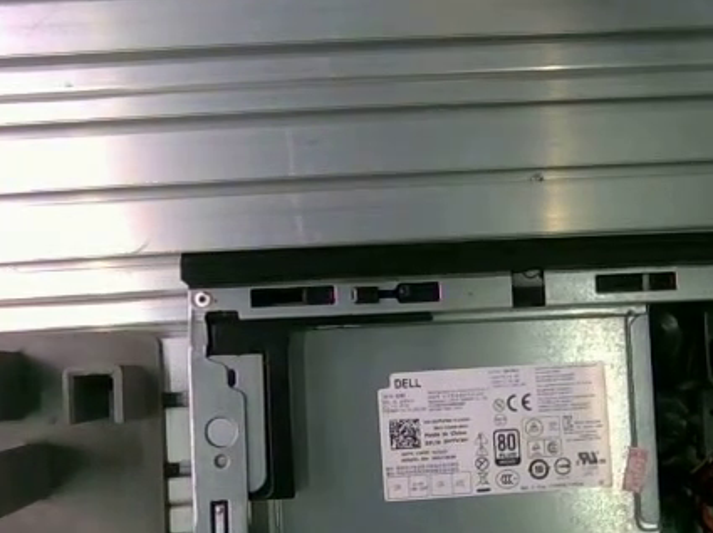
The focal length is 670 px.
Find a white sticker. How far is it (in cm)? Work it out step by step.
Location: (490, 429)
Opposite edges: (382, 438), (608, 422)
Size in pixels = √((608 - 382)² + (438 - 422)²) = 227 px
Real size ≈ 7.6 cm
Depth = focal length · real size / size in pixels = 670 · 7.6 / 227 = 22.4 cm
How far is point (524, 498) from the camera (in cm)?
22.0
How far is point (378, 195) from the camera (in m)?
0.382
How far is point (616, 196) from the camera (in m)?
0.386
